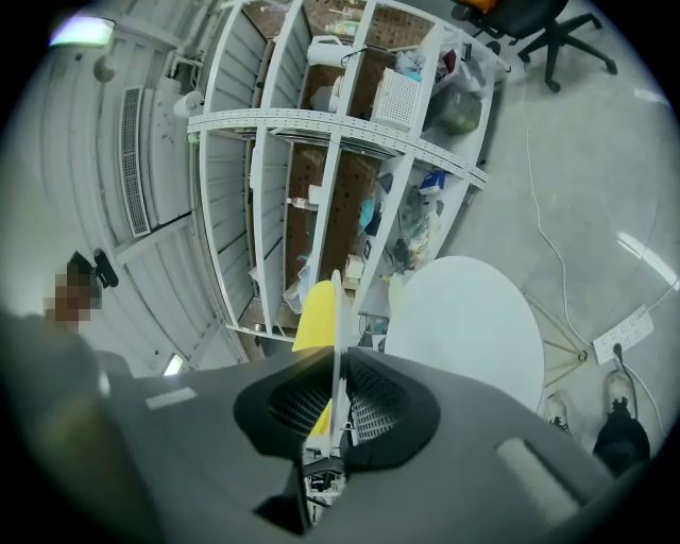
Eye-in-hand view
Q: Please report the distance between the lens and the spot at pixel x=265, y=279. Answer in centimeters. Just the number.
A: 125.4
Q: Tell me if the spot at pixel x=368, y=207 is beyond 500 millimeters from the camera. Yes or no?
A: yes
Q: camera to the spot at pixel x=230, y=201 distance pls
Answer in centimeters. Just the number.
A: 118.2
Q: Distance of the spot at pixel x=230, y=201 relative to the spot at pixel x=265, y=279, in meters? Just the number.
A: 0.771
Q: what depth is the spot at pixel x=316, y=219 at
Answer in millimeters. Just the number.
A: 997
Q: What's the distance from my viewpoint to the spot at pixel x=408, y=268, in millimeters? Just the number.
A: 1314
